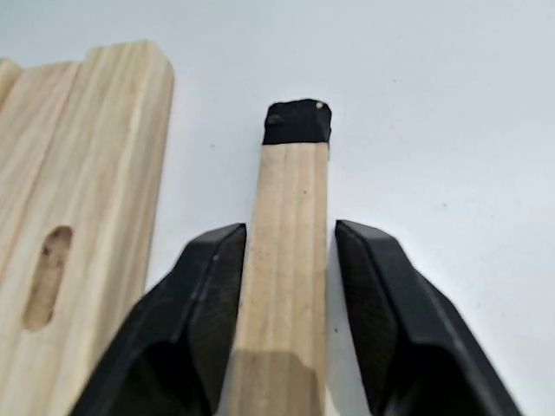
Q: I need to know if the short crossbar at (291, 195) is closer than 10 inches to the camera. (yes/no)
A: yes
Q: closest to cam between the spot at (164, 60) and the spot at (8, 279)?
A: spot at (8, 279)
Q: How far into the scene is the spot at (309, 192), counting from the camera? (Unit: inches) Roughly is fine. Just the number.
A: 4
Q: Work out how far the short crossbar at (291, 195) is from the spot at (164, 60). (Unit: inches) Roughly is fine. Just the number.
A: 4
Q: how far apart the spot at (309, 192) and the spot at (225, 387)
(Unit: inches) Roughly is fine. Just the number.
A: 3
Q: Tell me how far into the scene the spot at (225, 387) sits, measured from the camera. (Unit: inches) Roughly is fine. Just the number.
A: 3
